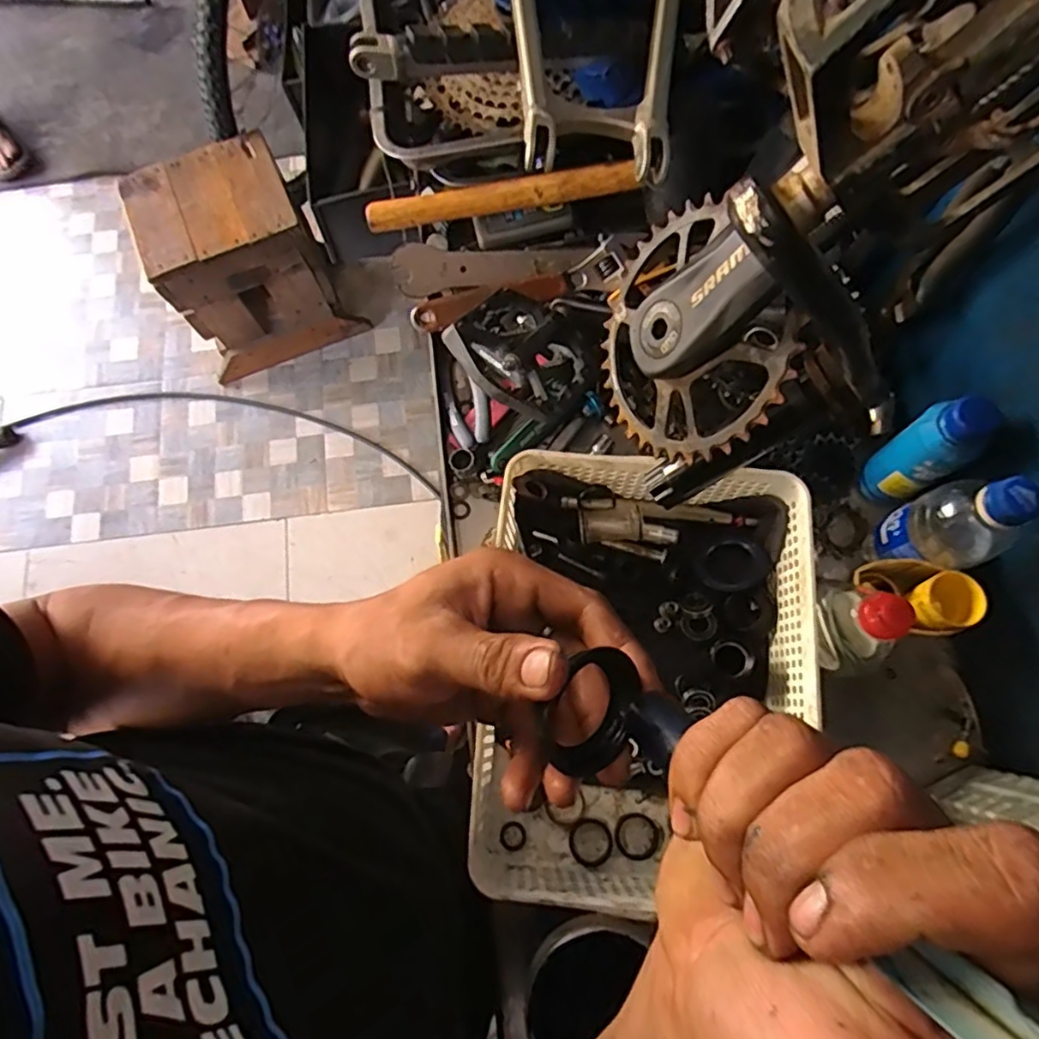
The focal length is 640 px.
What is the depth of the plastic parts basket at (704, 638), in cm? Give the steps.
Opposite edges: (644, 457), (644, 923)
True span: about 37.5 cm
Apparent span = 923 - 457 = 466 px
Distance from the camera = focal length * true span / apparent span = 640 * 37.5 / 466 = 51.5 cm
